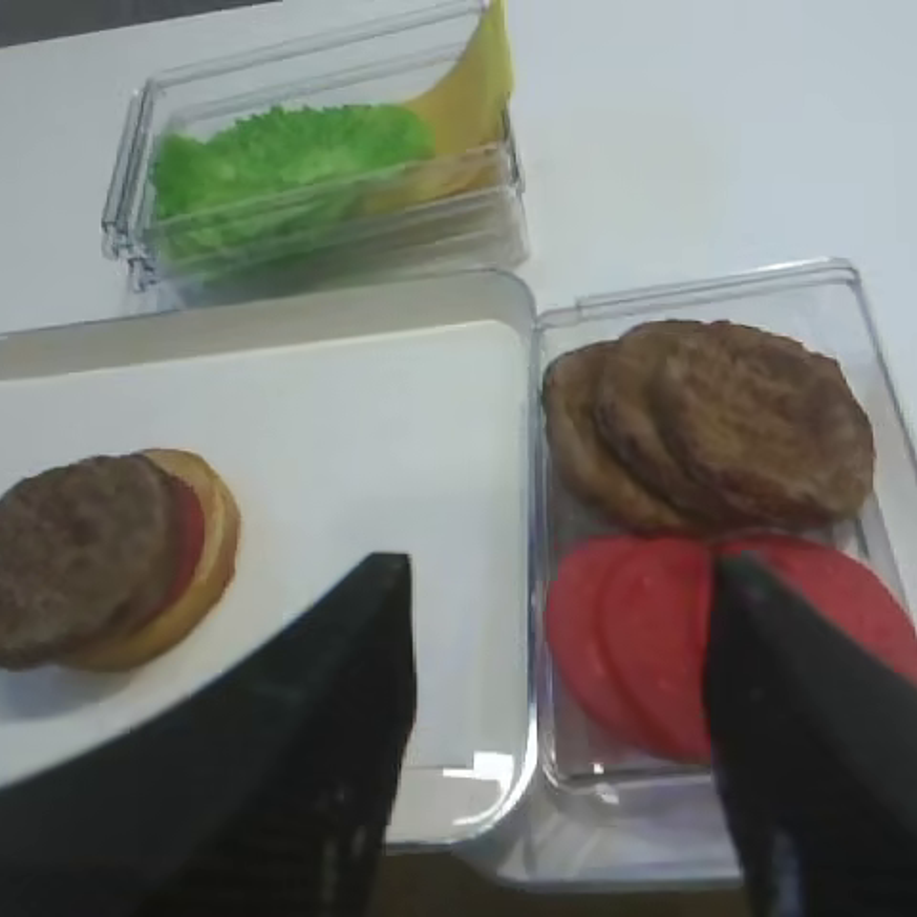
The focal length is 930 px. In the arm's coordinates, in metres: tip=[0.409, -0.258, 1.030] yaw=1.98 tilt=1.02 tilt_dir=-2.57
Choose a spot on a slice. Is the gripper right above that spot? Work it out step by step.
Slice: pixel (658, 597)
Going straight down, the gripper lands at: (734, 899)
Offset right in the picture ≈ -0.011 m
Offset up in the picture ≈ 0.085 m
Picture right, in the arm's axes = (cos(yaw), sin(yaw)) = (cos(1.98), sin(1.98)) = (-0.398, 0.917)
Picture up, in the arm's axes = (-sin(yaw), cos(yaw)) = (-0.917, -0.398)
Move = offset right × picture right + offset up × picture up = -0.011 × (-0.398, 0.917) + 0.085 × (-0.917, -0.398) = (-0.074, -0.044) m
New position = tip + move = (0.409, -0.258) + (-0.074, -0.044) = (0.335, -0.302) m
Length of the move = √((-0.074)² + (-0.044)²) = 0.086 m
Lined up (within 0.02 m)? 0.086 ≥ 0.02, so no
